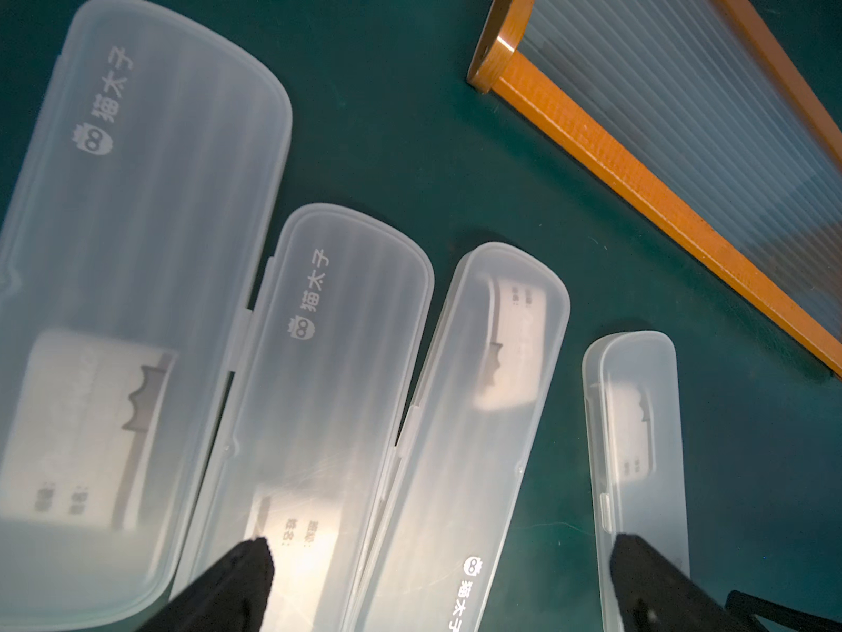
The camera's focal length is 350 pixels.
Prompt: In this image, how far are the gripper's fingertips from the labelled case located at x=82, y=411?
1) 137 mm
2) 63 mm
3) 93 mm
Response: 1

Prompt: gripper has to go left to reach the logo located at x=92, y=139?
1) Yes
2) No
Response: 1

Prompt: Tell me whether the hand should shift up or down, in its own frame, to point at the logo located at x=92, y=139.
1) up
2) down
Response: 1

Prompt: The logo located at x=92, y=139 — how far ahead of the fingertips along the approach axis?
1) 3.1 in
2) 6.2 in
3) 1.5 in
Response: 1

